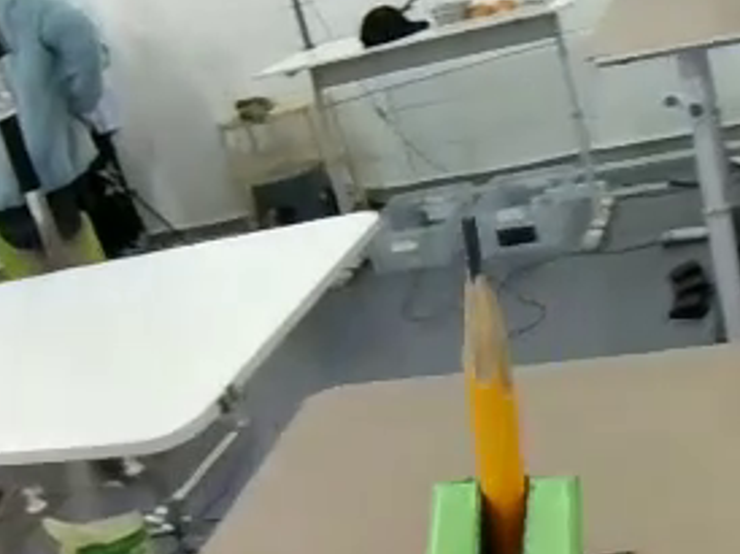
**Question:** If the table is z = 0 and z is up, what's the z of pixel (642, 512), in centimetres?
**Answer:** Approximately 0.0 centimetres.

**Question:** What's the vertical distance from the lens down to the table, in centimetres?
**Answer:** Approximately 38.3 centimetres.

